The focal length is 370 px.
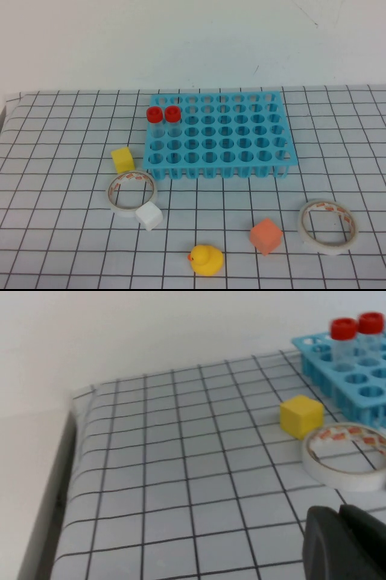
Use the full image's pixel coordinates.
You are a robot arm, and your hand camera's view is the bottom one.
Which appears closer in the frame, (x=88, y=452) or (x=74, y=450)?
(x=88, y=452)

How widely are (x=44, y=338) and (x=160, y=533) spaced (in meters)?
0.436

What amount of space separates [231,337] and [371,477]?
14.63 inches

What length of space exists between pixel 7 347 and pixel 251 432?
44.7 centimetres

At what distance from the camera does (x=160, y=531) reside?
14.18 inches

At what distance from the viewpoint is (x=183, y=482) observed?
41.6cm

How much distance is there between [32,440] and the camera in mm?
620

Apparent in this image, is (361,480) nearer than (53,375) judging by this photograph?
Yes

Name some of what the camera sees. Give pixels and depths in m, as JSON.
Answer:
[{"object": "tape roll", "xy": [347, 457], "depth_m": 0.414}]

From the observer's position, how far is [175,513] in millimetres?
378

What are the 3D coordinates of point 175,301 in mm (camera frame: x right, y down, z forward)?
(-31, -228, 609)

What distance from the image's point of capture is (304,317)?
625 millimetres

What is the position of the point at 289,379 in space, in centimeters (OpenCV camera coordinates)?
(15.1, -9.7, 58.5)

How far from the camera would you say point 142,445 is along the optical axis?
1.601 feet

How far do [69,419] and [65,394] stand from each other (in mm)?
50

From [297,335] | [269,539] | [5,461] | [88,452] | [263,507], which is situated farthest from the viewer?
[297,335]

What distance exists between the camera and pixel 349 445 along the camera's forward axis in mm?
429

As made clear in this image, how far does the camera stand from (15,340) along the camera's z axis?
625mm
